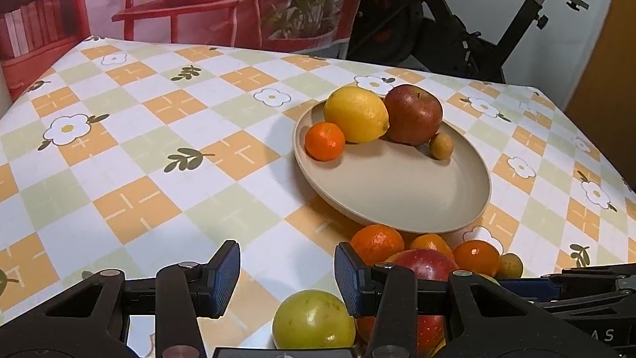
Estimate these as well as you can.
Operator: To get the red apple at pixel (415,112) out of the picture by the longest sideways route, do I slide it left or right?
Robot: left
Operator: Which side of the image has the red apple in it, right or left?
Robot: right
